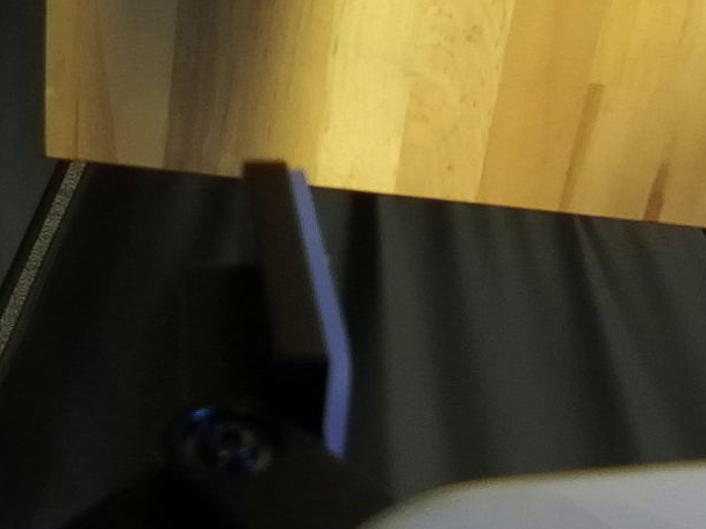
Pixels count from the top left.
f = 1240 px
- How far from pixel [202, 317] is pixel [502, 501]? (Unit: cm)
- 5.3 centimetres
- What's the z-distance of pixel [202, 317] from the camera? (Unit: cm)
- 12.6 centimetres
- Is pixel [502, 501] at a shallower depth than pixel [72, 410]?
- yes
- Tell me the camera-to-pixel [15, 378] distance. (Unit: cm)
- 71.1 centimetres
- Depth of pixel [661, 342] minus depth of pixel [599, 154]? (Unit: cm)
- 21.5 centimetres
